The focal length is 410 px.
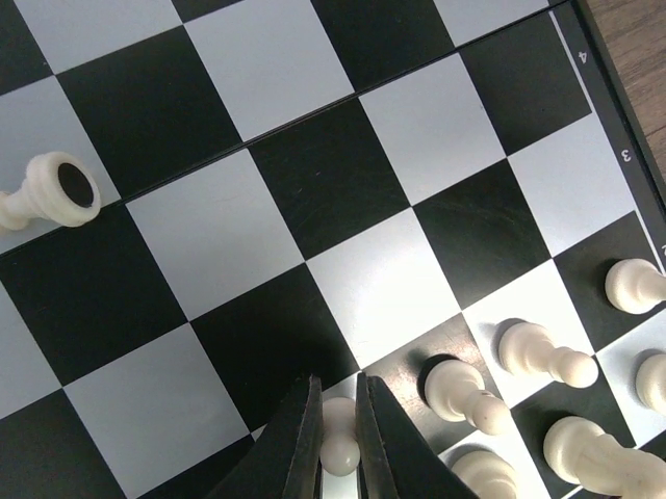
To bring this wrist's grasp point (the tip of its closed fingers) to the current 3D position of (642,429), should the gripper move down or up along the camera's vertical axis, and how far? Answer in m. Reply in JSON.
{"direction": "down", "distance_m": 0.019}

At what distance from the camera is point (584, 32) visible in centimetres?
11.8

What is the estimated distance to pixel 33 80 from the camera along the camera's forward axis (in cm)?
9.2

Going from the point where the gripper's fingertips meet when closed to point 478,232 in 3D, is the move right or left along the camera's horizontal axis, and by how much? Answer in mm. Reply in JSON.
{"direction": "right", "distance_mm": 38}

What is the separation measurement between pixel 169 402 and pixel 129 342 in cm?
1.7

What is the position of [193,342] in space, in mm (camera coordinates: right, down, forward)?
(-35, 22, 98)

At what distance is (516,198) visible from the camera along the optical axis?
0.114 meters

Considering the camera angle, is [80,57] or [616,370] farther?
[616,370]

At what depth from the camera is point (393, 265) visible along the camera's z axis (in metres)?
0.107

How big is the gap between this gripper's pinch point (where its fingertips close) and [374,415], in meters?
0.024

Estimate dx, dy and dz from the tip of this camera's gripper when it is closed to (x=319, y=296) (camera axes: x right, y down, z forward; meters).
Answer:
(-0.005, -0.024, 0.009)

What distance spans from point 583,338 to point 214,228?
10.8 cm

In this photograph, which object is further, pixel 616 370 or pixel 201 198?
pixel 616 370

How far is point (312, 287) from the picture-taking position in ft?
0.339

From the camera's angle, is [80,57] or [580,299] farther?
[580,299]

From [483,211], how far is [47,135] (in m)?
0.110

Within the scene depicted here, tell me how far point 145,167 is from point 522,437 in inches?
4.85

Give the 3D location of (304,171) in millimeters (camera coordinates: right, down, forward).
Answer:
(-8, -21, 103)

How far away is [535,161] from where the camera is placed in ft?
0.376

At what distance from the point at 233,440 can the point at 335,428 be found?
2.8 cm

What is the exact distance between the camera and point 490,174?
0.112 metres

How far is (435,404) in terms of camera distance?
0.341 feet

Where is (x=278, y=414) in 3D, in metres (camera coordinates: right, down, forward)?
(-0.011, 0.029, 0.074)

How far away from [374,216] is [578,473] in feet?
0.283

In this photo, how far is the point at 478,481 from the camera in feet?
0.341
